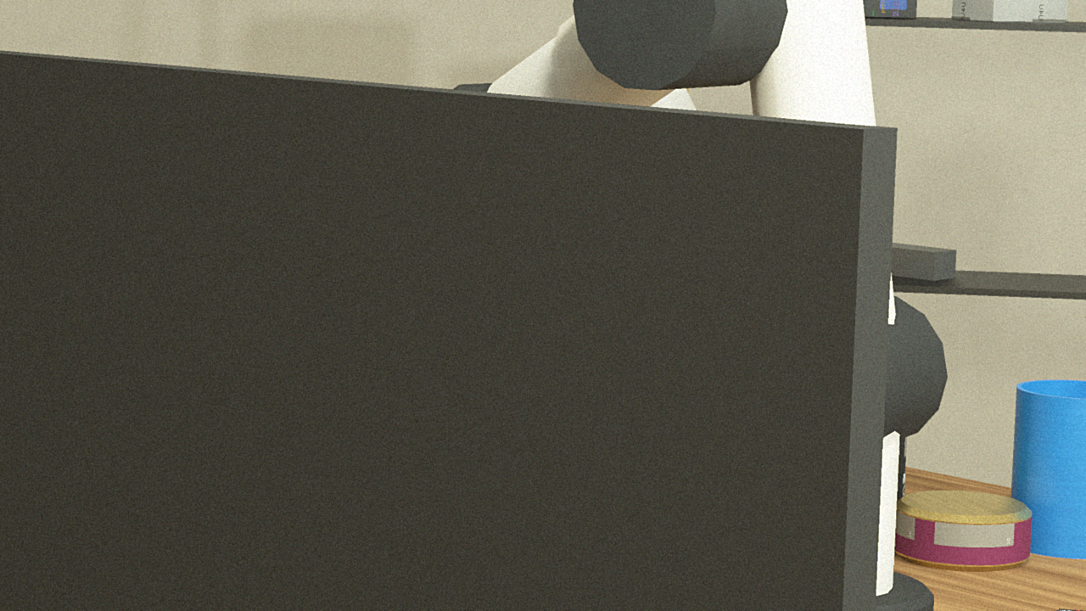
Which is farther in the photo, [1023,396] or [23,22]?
[23,22]

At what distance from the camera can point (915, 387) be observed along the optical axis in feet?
4.698

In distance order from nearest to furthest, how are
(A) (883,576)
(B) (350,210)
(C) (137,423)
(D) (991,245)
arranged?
(B) (350,210)
(C) (137,423)
(A) (883,576)
(D) (991,245)

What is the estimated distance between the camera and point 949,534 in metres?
1.656

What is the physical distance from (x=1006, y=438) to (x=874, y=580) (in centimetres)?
379.3

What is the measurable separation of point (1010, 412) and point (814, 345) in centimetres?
380.5

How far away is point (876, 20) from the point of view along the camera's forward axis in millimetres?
2661

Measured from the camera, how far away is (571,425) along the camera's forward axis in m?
1.130

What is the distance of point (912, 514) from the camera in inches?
65.80

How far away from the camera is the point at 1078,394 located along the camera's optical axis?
1764mm

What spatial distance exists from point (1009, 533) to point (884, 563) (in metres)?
0.239

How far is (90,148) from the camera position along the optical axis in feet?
4.480

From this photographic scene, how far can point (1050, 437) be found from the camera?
1.701 meters

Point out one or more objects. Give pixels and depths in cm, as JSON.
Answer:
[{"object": "can", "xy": [962, 530], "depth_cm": 165.4}]

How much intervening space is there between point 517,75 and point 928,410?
0.286 meters

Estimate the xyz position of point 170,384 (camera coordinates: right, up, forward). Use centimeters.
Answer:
(-18.3, -3.9, 133.1)

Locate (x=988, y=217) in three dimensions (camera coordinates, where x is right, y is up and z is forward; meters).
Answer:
(0.775, 0.153, 4.724)

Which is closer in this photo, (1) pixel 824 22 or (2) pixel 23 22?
(1) pixel 824 22
